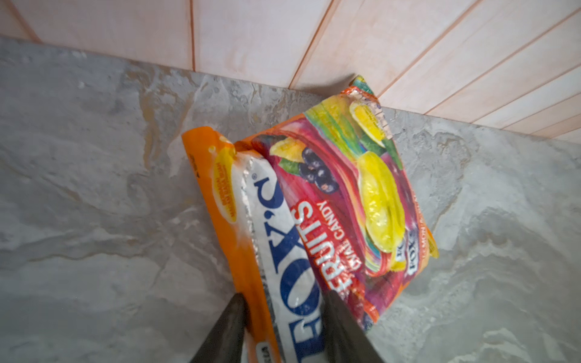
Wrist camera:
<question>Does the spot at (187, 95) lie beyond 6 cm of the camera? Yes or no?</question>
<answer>Yes.</answer>
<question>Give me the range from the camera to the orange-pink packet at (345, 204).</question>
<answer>Approx. 9.7 cm.</answer>
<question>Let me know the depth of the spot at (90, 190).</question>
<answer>Approx. 9.4 cm.</answer>
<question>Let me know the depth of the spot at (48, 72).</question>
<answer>Approx. 9.8 cm.</answer>
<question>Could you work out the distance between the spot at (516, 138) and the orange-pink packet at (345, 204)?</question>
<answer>Approx. 32.7 cm.</answer>
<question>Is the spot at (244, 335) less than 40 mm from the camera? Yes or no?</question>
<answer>No.</answer>
